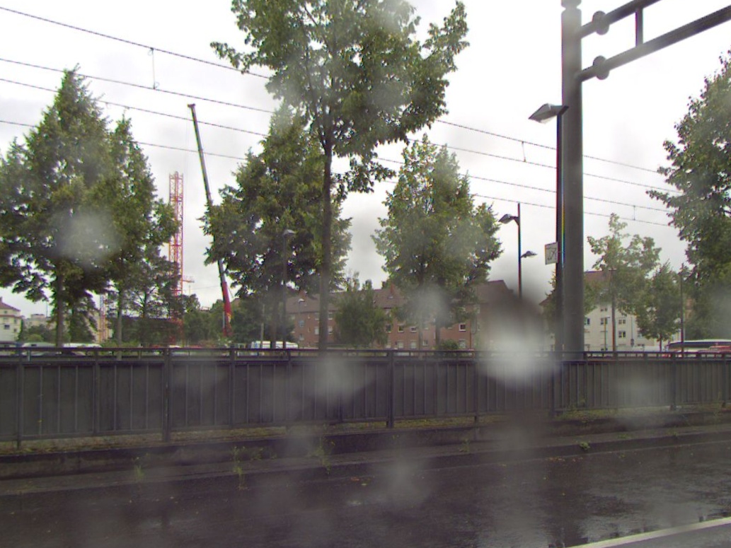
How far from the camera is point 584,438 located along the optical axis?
31.3 ft

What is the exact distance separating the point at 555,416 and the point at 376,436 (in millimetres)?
3139

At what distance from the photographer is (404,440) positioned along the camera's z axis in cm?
826

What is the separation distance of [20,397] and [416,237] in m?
17.4

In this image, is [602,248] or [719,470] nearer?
[719,470]

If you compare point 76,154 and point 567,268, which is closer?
point 567,268

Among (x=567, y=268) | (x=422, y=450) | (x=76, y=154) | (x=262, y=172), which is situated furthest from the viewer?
(x=262, y=172)

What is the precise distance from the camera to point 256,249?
35.7 meters

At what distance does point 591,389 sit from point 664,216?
6175 millimetres

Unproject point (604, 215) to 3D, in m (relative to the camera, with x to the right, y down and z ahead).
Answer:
(9.92, -2.30, 29.70)

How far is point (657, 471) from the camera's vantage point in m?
11.3

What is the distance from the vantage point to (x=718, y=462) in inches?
484

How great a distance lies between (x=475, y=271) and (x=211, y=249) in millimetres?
14335

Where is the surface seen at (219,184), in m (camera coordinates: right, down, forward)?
(-7.16, -4.19, 34.07)

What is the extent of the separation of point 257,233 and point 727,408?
23848 millimetres

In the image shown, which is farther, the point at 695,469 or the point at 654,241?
the point at 654,241

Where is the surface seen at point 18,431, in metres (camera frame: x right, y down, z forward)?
(-3.25, 1.42, 6.31)

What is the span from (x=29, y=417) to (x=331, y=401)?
335 cm

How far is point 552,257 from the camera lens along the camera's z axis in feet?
35.3

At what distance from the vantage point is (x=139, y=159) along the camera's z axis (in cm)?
1908

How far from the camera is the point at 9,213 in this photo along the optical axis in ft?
94.7

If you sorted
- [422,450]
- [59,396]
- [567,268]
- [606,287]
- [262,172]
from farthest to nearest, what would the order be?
[262,172]
[606,287]
[567,268]
[422,450]
[59,396]

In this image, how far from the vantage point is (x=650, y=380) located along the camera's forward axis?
37.8 ft
